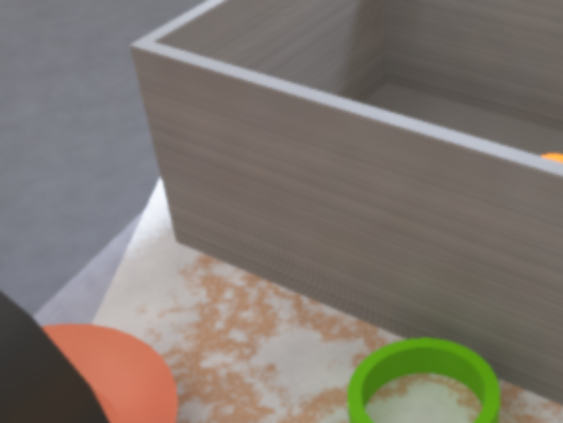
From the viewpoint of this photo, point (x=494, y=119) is 840 mm away.
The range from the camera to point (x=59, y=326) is 651 mm.
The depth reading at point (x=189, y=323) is 672 mm.
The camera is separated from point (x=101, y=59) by 2532 mm.
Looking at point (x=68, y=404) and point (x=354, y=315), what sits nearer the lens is point (x=68, y=404).
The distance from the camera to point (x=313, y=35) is 794 mm.
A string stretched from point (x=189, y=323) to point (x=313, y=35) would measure 274 mm.
